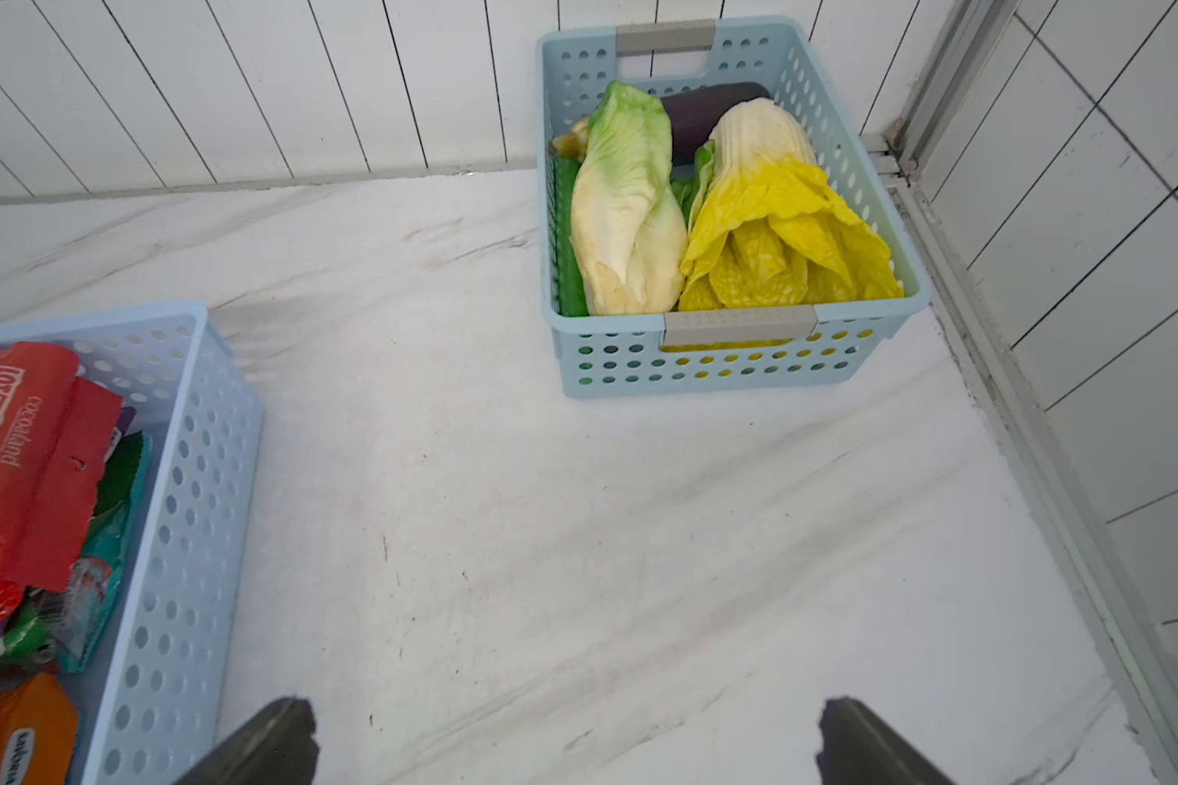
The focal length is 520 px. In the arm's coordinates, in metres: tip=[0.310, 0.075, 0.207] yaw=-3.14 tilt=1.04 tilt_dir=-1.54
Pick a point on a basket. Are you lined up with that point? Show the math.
Basket: pixel (624, 355)
Going straight down, the gripper lands at: (581, 771)
Offset right in the picture ≈ 0.026 m
Offset up in the picture ≈ 0.193 m
Picture right, in the arm's axes = (cos(yaw), sin(yaw)) = (cos(-3.14), sin(-3.14)) = (-1.000, -0.002)
Picture up, in the arm's axes = (-sin(yaw), cos(yaw)) = (0.002, -1.000)
Move = offset right × picture right + offset up × picture up = 0.026 × (-1.000, -0.002) + 0.193 × (0.002, -1.000) = (-0.026, -0.193) m
Target = tip + move = (0.310, 0.075) + (-0.026, -0.193) = (0.284, -0.118) m
Distance to move = √((-0.026)² + (-0.193)²) = 0.195 m
Lined up (within 0.02 m)? 0.195 ≥ 0.02, so no
